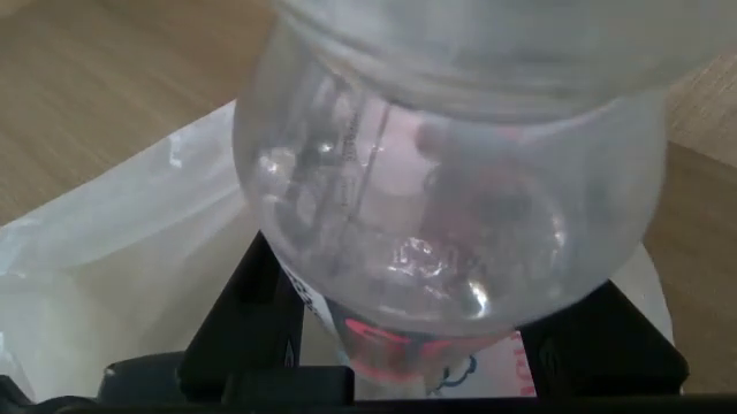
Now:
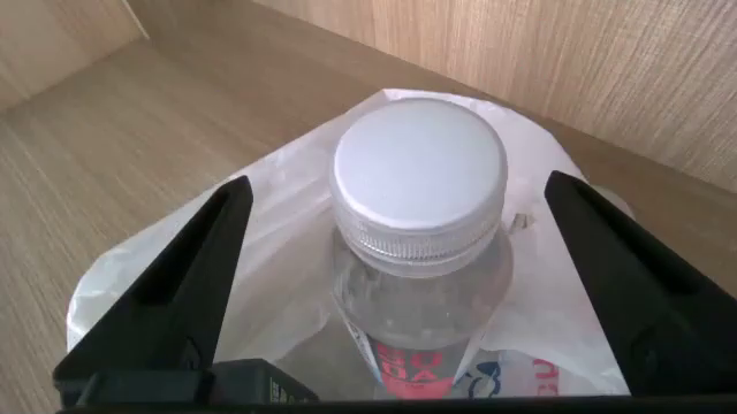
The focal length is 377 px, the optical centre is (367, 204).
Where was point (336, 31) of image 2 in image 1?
out of view
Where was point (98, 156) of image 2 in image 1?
[22, 119]
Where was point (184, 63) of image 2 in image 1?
[127, 16]
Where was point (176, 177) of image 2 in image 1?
[116, 143]
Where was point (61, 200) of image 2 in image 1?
out of view
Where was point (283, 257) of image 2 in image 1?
[235, 230]
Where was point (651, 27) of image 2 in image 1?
out of view
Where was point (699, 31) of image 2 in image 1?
out of view
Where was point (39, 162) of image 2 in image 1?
out of view
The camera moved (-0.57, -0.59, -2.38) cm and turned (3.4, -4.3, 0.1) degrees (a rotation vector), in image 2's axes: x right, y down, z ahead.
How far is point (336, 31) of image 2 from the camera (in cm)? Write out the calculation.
Match in image 1: out of view, so can't triangulate
Estimated depth ≈ 43.9 cm
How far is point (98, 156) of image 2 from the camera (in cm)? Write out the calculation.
Match in image 1: (22, 119)
Lens distortion: small
With the camera's turn undone = (22, 119) rotated by (-3.4, 4.3, -0.1) degrees = (74, 147)
Shift in x = 74 - 98 = -24 px
Pixels from centre = 74 - 367 = -293 px
Depth = (focal length * move right - pixels from centre * move ahead) / shift = (377 * (-0.57) - (-293) * (-2.38)) / (-24) = (-214.89 - 697.34) / (-24) = -912.23 / (-24) = 38.0 cm
